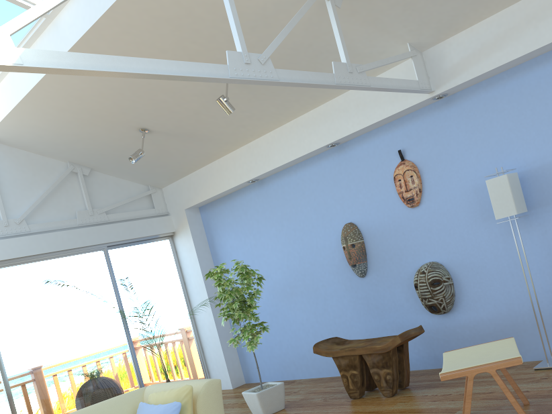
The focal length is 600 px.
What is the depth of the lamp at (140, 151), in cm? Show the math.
Edges: (147, 128), (133, 164)
Actual size ≈ 36.8 cm
Apparent size = sqrt((147 - 133)^2 + (164 - 128)^2) = 39 px
Distance from the camera = focal length * actual size / apparent size = 600 * 36.8 / 39 = 566.2 cm
